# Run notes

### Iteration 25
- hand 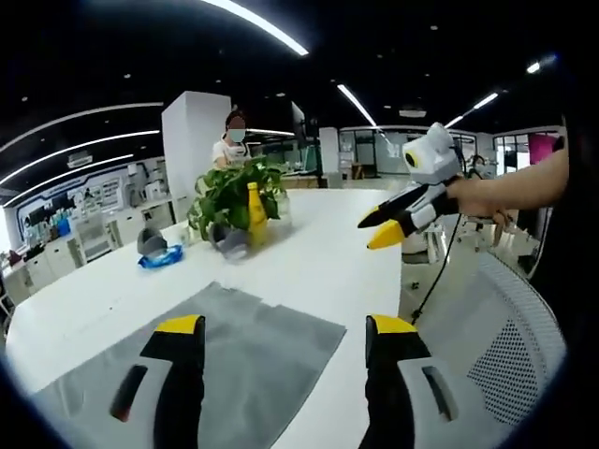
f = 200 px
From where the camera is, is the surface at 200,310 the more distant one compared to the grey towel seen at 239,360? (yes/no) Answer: Yes
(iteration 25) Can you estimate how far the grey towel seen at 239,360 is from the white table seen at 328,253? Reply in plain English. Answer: Going straight from the white table seen at 328,253 to the grey towel seen at 239,360 covers 39.4 centimetres.

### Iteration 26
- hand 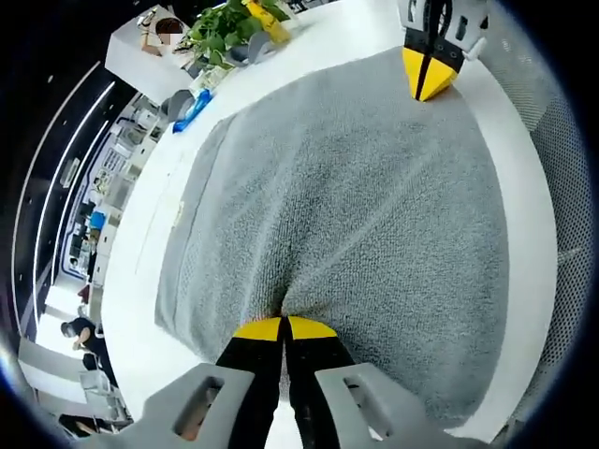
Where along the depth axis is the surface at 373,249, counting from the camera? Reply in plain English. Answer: The camera sees the surface at 373,249 at a depth of 10.5 centimetres.
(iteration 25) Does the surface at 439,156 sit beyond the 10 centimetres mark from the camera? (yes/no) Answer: Yes
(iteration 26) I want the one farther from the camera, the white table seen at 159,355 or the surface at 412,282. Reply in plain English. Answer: Seen from the camera, of the white table seen at 159,355 and the surface at 412,282 the further one is the white table seen at 159,355.
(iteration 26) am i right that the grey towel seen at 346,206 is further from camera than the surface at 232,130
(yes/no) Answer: No
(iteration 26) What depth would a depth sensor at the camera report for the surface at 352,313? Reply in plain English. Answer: The surface at 352,313 has a depth from the camera of 9.8 centimetres.
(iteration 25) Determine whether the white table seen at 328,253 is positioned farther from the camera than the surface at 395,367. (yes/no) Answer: Yes
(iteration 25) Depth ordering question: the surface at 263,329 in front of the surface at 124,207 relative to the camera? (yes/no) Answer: Yes
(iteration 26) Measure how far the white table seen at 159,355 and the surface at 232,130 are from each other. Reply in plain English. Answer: In the real scene, the white table seen at 159,355 and the surface at 232,130 are separated by 34.3 centimetres, point to point.
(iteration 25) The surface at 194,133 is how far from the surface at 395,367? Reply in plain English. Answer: A string stretched from the surface at 395,367 to the surface at 194,133 would measure 360.2 centimetres.
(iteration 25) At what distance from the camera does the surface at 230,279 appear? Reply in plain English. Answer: The camera sees the surface at 230,279 at a depth of 47.7 centimetres.
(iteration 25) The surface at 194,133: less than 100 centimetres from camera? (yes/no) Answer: No
